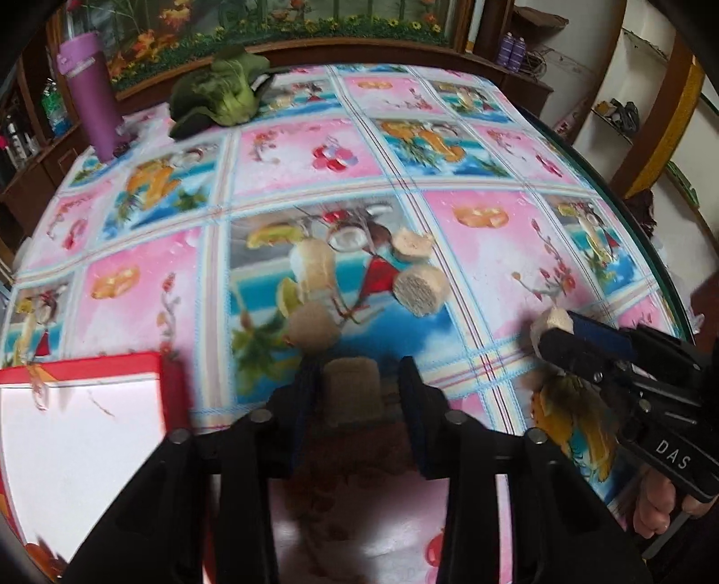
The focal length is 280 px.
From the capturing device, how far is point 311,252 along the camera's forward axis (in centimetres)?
16.7

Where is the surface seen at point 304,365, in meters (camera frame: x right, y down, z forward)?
(-0.022, 0.030, 0.114)

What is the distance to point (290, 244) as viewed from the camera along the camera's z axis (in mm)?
169

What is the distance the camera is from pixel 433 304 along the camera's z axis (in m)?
0.137

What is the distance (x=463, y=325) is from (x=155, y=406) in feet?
0.582

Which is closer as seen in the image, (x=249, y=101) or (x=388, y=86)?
(x=249, y=101)

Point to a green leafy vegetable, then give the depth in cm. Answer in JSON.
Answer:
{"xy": [220, 90], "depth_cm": 20.5}

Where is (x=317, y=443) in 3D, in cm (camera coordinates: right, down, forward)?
(-1.8, 6.8, 11.4)

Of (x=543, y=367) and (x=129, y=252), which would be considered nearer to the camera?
(x=543, y=367)

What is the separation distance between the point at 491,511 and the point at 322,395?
0.290 ft

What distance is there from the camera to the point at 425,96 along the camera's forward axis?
0.331 meters

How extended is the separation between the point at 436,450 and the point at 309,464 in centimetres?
6.7

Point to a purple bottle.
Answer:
(90,99)

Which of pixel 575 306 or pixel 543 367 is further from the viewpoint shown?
pixel 575 306

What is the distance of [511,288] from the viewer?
16.5 cm

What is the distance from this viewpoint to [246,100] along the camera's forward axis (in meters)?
0.231

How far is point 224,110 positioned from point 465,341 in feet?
1.049

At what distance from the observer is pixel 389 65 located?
366 mm

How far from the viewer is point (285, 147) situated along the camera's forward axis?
8.99 inches
